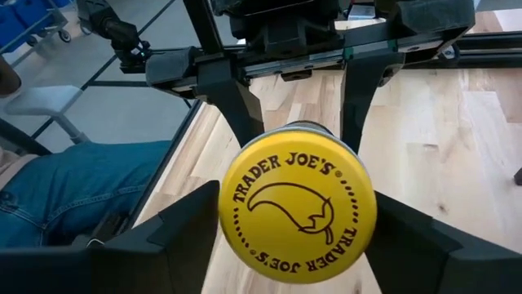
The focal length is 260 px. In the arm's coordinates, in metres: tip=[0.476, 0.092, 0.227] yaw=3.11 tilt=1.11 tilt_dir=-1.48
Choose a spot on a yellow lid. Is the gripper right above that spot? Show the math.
Yellow lid: pixel (298, 213)
Where the gripper would land: (287, 194)
Offset right in the image ≈ 0.005 m
Offset up in the image ≈ -0.022 m
Image right, in the arm's axes = (cos(yaw), sin(yaw)) = (cos(3.11), sin(3.11)) = (-1.000, 0.032)
Image up, in the arm's axes = (-sin(yaw), cos(yaw)) = (-0.032, -1.000)
Move = offset right · image right + offset up · image up = 0.005 · (-1.000, 0.032) + (-0.022) · (-0.032, -1.000) = (-0.004, 0.022) m
New position = tip + move = (0.476, 0.092) + (-0.004, 0.022) = (0.472, 0.114) m
Distance to move = √((-0.004)² + 0.022²) = 0.022 m
Lined up (within 0.02 m)? 0.022 ≥ 0.02, so no
